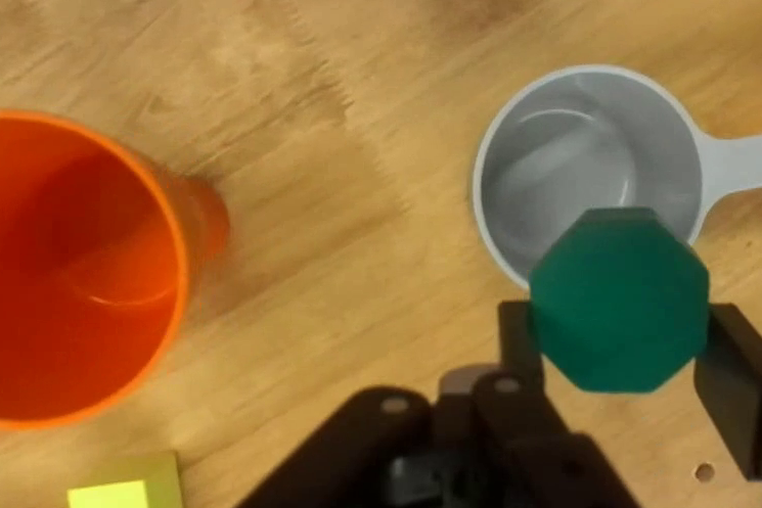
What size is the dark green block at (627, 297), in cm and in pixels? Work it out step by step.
Real size ≈ 3.8 cm
Opposite edges: (558, 367), (682, 243)
Size in pixels = √((682 - 558)² + (367 - 243)²) = 175 px
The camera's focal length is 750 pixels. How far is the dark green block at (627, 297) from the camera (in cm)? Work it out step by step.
Distance from the camera = focal length × real size / size in pixels = 750 × 3.8 / 175 = 16.3 cm
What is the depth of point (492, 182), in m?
0.307
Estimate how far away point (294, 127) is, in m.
0.305
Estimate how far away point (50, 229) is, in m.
0.258
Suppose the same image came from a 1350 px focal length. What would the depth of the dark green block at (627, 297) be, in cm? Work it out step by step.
Distance from the camera = focal length × real size / size in pixels = 1350 × 3.8 / 175 = 29.3 cm
